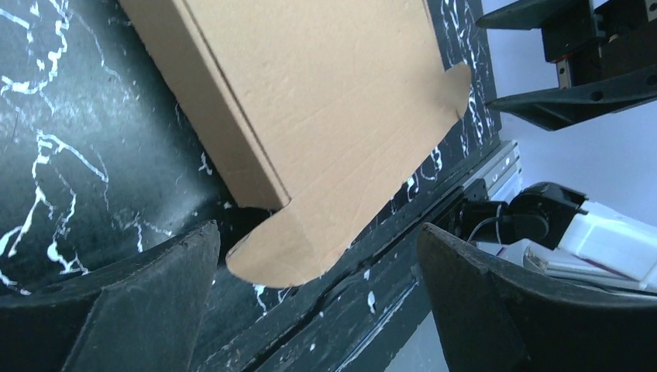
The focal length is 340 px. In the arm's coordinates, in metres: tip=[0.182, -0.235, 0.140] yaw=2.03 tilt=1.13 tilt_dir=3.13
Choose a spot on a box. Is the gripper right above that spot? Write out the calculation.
Box: pixel (322, 100)
Spot straight below the gripper: (198, 222)
Offset right in the picture ≈ 0.060 m
Offset up in the picture ≈ 0.087 m
Picture right, in the arm's axes = (cos(yaw), sin(yaw)) = (cos(2.03), sin(2.03)) = (-0.443, 0.896)
Picture up, in the arm's axes = (-sin(yaw), cos(yaw)) = (-0.896, -0.443)
Move = offset right × picture right + offset up × picture up = 0.060 × (-0.443, 0.896) + 0.087 × (-0.896, -0.443) = (-0.105, 0.015) m
New position = tip + move = (0.182, -0.235) + (-0.105, 0.015) = (0.077, -0.220) m
Distance to move = √((-0.105)² + 0.015²) = 0.106 m
Lined up (within 0.02 m)? 0.106 ≥ 0.02, so no
